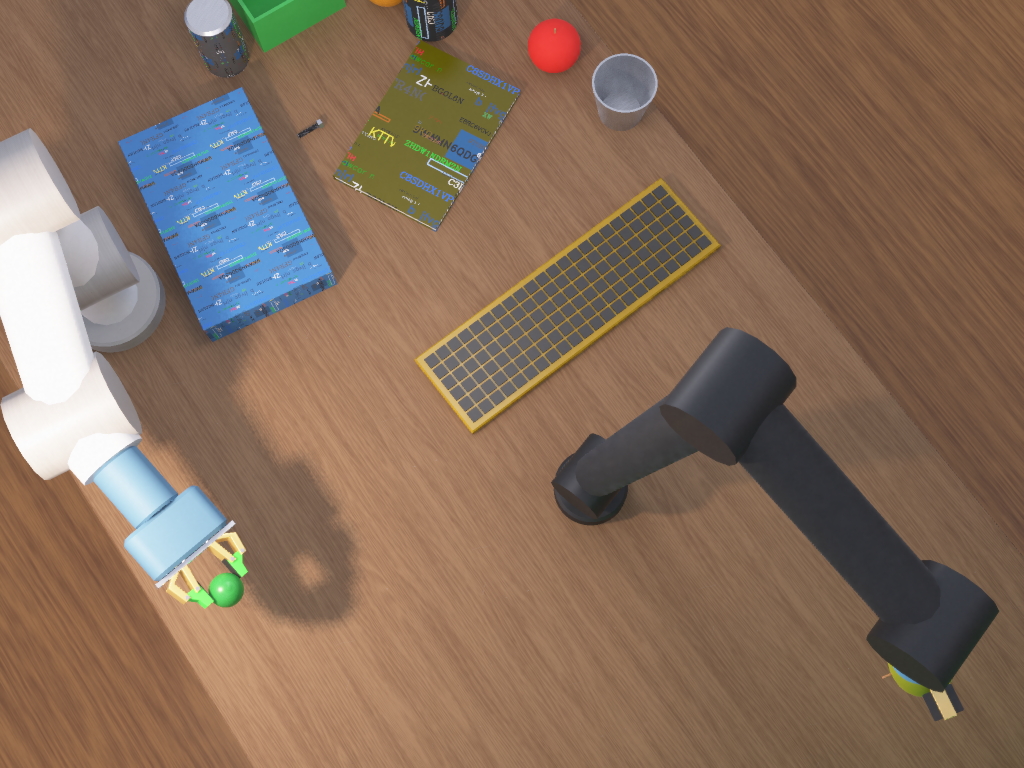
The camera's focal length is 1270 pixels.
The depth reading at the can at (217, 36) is 6 feet.
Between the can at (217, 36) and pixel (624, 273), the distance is 2 feet.
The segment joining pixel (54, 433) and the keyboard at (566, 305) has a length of 2 feet.
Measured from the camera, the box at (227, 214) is 6 feet away.
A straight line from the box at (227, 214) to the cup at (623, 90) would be 2 feet long.
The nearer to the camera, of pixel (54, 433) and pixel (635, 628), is pixel (54, 433).
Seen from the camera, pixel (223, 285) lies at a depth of 6 feet.
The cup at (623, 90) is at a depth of 6 feet.
